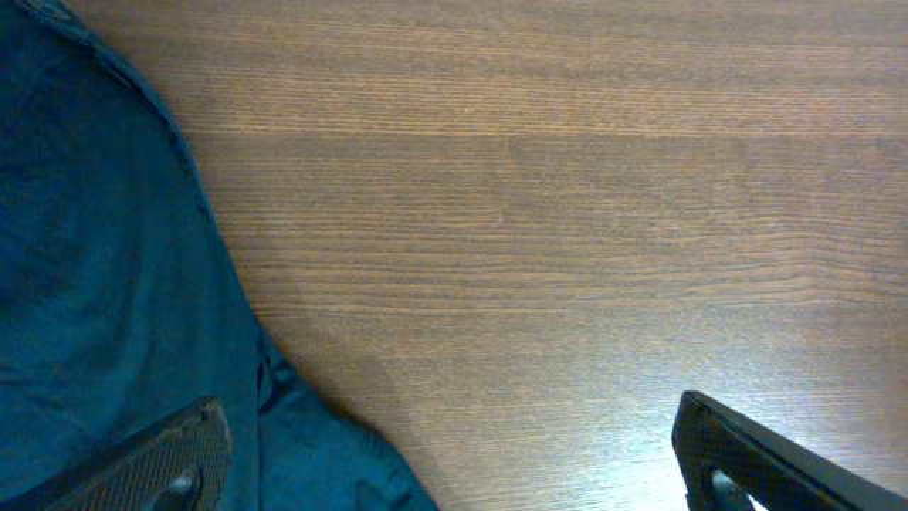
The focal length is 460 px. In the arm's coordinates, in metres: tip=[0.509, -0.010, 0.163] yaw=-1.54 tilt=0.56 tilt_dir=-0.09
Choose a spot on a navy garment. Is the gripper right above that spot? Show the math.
Navy garment: at (134, 335)
Spot straight below the gripper: (429, 345)
Gap right in the picture ≈ -0.148 m
Gap up in the picture ≈ 0.007 m
Picture right, in the arm's axes = (cos(yaw), sin(yaw)) = (cos(-1.54), sin(-1.54)) = (0.031, -1.000)
Picture up, in the arm's axes = (-sin(yaw), cos(yaw)) = (1.000, 0.031)
Move = gap right × picture right + gap up × picture up = -0.148 × (0.031, -1.000) + 0.007 × (1.000, 0.031) = (0.002, 0.148) m
Goal = tip + move = (0.509, -0.010) + (0.002, 0.148) = (0.511, 0.138) m
Length of the move = √(0.002² + 0.148²) = 0.148 m
Lined up (within 0.02 m)? 0.148 ≥ 0.02, so no
